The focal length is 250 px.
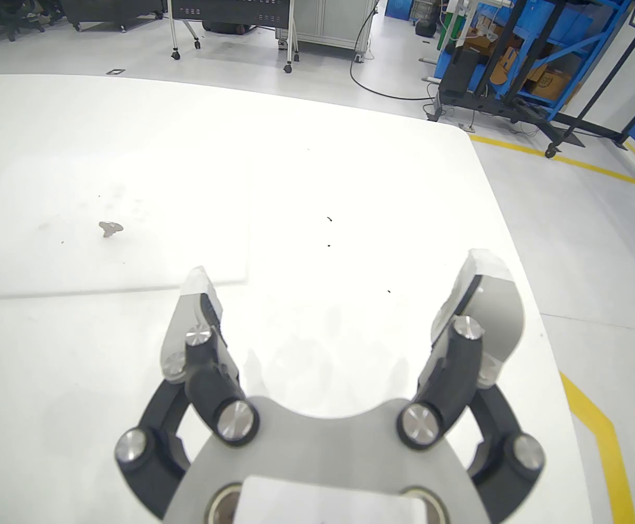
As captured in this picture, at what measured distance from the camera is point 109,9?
7.869 feet

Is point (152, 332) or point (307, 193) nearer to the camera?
point (152, 332)

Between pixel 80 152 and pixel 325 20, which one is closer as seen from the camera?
pixel 80 152

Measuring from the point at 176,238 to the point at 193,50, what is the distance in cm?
319.3

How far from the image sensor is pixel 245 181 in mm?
301

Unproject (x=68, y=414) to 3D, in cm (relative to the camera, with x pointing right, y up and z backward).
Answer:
(-17.6, -10.9, -16.5)

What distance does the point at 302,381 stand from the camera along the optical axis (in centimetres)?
19.2

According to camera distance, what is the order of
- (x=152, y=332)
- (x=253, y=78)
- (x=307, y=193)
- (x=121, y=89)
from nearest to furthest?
(x=152, y=332)
(x=307, y=193)
(x=121, y=89)
(x=253, y=78)

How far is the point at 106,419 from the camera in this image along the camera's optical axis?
16.6 centimetres

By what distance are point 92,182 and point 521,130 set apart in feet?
8.945

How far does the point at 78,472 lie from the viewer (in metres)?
0.150

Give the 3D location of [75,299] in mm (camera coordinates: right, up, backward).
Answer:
(-209, -33, -206)

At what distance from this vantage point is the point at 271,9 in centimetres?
191.4

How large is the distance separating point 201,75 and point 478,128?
2319mm

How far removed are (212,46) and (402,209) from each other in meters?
3.314

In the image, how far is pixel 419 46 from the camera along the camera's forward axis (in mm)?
3054

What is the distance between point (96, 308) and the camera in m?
0.204

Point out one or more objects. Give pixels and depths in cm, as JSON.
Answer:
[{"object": "key", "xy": [111, 227], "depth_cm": 24.8}]
